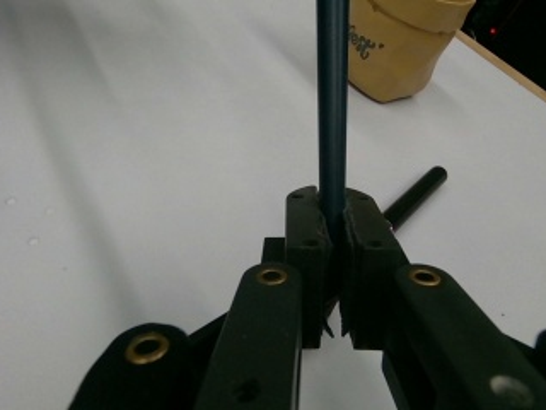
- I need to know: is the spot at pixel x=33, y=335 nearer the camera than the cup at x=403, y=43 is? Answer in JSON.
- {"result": true}
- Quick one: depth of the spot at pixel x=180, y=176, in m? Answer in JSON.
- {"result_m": 0.181}
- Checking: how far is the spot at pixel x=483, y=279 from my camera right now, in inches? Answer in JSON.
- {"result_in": 7.3}
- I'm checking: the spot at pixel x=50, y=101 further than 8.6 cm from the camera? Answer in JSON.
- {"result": true}
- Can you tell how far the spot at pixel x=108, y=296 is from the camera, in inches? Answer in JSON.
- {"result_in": 5.4}
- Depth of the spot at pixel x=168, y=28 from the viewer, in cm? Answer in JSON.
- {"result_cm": 26.4}
